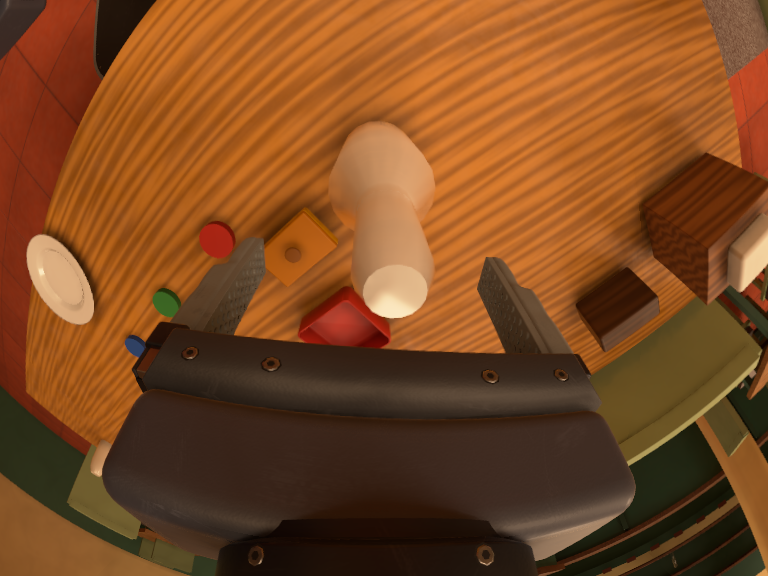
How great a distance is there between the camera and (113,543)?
2300 millimetres

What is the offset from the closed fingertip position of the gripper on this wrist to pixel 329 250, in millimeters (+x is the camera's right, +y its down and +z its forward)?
(-67, -37, 263)

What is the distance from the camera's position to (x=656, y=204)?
40.1 cm

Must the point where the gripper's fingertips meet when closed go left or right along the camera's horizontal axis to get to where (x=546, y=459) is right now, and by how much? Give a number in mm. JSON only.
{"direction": "right", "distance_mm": 36}

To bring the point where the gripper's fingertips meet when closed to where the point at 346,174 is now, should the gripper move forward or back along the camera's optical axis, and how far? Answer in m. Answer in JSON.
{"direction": "forward", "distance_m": 0.073}

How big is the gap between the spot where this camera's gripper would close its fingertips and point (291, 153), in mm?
298

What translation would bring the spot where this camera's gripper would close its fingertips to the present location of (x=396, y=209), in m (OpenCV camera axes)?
(0.011, -0.030, 0.009)

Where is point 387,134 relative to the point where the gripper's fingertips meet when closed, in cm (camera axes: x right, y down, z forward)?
(0.8, -11.6, 9.3)

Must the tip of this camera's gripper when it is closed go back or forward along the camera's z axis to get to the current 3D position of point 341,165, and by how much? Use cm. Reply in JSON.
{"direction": "forward", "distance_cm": 8.0}

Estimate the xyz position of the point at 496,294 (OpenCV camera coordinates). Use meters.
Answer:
(0.051, 0.003, 0.144)

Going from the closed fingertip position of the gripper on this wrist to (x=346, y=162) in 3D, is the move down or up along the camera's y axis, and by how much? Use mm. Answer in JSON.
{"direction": "up", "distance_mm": 84}

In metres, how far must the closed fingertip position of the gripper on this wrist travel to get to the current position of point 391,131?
0.185

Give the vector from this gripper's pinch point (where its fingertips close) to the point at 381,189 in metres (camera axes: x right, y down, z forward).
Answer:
(0.003, -0.050, 0.039)

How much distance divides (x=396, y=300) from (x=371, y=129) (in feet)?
0.722

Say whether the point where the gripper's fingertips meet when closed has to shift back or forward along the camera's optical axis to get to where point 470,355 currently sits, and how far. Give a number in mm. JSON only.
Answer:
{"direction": "back", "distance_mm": 84}

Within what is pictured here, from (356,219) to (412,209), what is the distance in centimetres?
3.3

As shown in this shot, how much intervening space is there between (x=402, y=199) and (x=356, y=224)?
3.2 cm

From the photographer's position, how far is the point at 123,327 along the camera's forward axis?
535 millimetres

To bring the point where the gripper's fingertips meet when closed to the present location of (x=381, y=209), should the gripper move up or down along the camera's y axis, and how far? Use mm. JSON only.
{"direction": "up", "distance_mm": 29}

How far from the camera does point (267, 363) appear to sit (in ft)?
0.226
